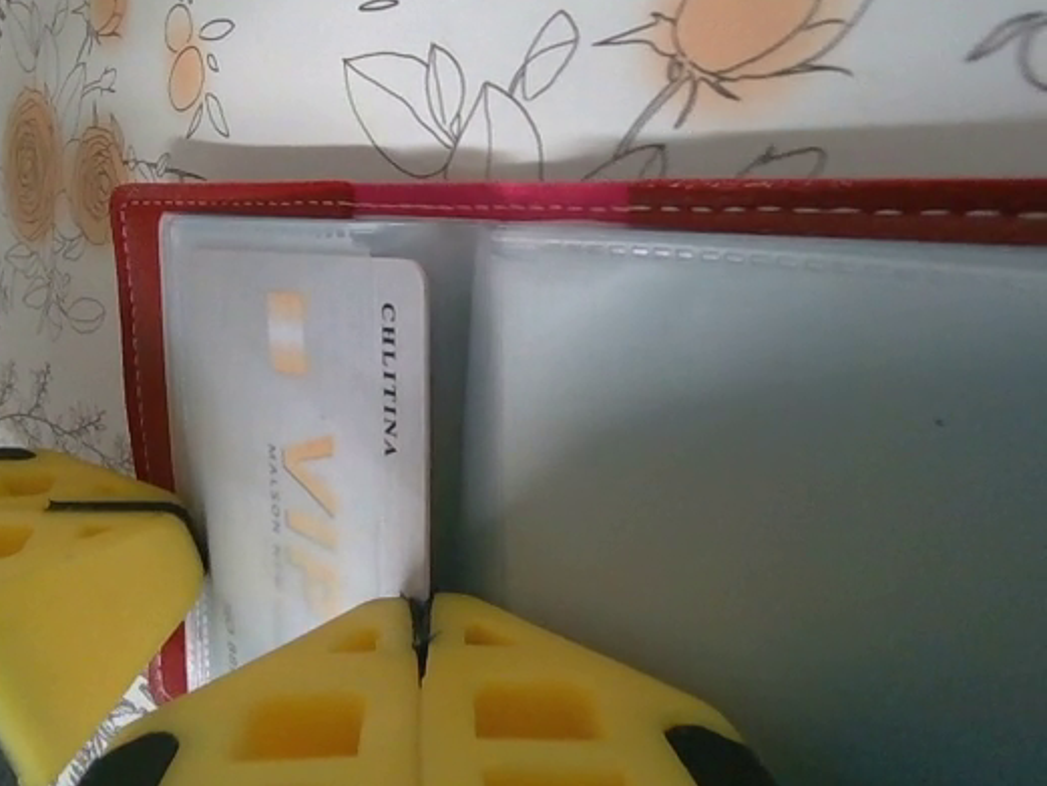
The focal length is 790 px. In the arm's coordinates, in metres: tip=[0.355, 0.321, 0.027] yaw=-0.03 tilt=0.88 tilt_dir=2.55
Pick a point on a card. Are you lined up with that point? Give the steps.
Card: pixel (306, 441)
Spot straight below the gripper: (486, 611)
Gap right in the picture ≈ -0.022 m
Gap up in the picture ≈ 0.021 m
Picture right, in the arm's axes = (cos(yaw), sin(yaw)) = (cos(-0.03), sin(-0.03)) = (1.000, -0.030)
Picture up, in the arm's axes = (-sin(yaw), cos(yaw)) = (0.030, 1.000)
Move = gap right × picture right + gap up × picture up = -0.022 × (1.000, -0.030) + 0.021 × (0.030, 1.000) = (-0.021, 0.022) m
Goal = tip + move = (0.355, 0.321) + (-0.021, 0.022) = (0.334, 0.343) m
Distance to move = √((-0.021)² + 0.022²) = 0.030 m
Lined up (within 0.02 m)? 0.030 ≥ 0.02, so no
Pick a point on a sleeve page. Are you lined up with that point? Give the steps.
Sleeve page: pixel (746, 501)
Spot straight below the gripper: (486, 611)
Gap right in the picture ≈ 0.036 m
Gap up in the picture ≈ 0.020 m
Picture right, in the arm's axes = (cos(yaw), sin(yaw)) = (cos(-0.03), sin(-0.03)) = (1.000, -0.030)
Picture up, in the arm's axes = (-sin(yaw), cos(yaw)) = (0.030, 1.000)
Move = gap right × picture right + gap up × picture up = 0.036 × (1.000, -0.030) + 0.020 × (0.030, 1.000) = (0.037, 0.019) m
Goal = tip + move = (0.355, 0.321) + (0.037, 0.019) = (0.392, 0.340) m
Distance to move = √(0.037² + 0.019²) = 0.042 m
Lined up (within 0.02 m)? 0.042 ≥ 0.02, so no
